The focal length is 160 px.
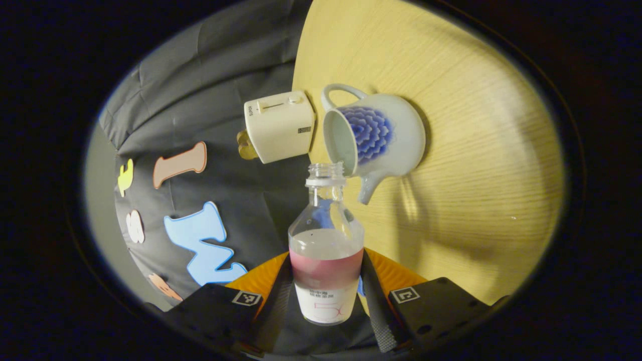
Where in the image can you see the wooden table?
(476, 165)

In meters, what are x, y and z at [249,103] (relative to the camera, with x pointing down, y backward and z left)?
(-0.216, -0.303, 0.171)

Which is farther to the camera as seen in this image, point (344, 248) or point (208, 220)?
point (208, 220)

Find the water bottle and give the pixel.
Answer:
[326,250]

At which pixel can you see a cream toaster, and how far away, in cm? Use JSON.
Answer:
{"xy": [279, 125], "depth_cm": 31.7}

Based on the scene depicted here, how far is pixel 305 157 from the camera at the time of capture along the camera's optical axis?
22.77 inches

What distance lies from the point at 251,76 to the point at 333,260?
73.7cm

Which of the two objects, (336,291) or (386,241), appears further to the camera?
(386,241)

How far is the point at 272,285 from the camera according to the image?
0.083 m

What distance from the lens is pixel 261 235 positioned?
49.0 centimetres

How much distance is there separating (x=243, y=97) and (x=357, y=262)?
761 millimetres

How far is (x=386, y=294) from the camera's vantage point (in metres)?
0.068

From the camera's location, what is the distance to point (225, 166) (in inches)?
19.63

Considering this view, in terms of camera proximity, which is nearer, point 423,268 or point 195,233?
point 423,268

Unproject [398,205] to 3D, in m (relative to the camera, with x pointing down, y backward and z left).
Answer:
(0.031, -0.181, -0.096)

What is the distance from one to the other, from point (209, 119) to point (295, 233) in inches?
27.92

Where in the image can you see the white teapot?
(376, 138)

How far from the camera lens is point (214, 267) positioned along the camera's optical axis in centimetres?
41.9

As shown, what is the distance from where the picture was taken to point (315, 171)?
112mm

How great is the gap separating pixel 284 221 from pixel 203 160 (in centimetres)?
40.9

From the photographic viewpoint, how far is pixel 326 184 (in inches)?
4.34
